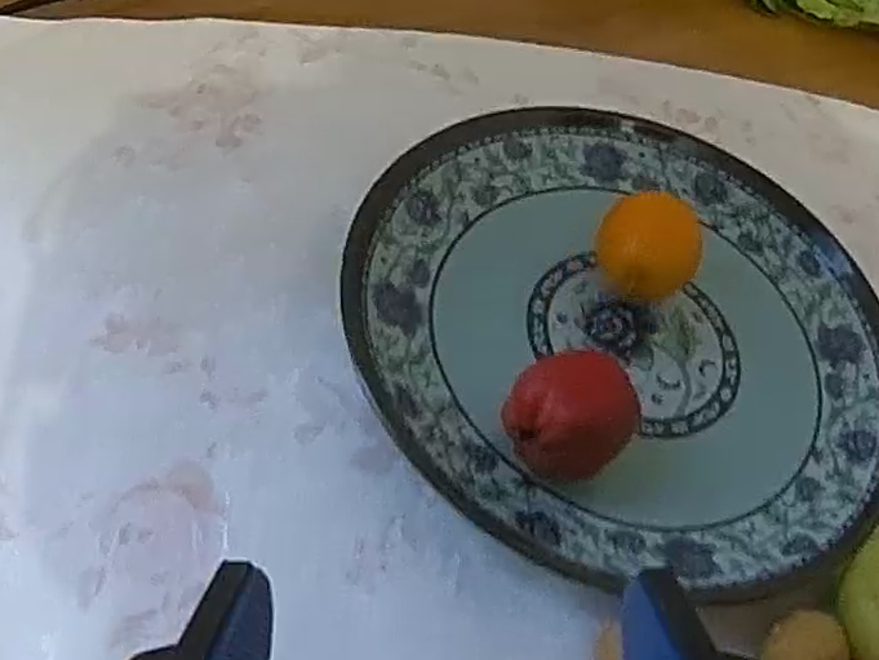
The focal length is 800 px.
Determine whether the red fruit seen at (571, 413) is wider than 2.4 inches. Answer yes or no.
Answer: no
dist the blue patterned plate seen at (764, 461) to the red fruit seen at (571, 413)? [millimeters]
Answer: Just about 73 millimeters.
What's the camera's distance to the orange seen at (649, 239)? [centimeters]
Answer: About 21.5 centimeters from the camera.
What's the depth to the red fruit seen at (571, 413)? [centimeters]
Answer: 17.7 centimeters or so.
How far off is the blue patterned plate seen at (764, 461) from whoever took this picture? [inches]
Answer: About 8.3 inches from the camera.
